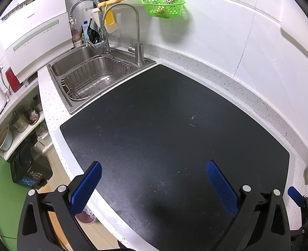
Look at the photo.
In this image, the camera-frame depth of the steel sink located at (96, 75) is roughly 63cm.
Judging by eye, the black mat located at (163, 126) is 31cm from the camera.
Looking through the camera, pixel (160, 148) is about 27cm away.
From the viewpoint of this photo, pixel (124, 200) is 21cm away.
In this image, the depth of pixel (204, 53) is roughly 38cm.
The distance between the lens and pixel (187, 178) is 24cm.
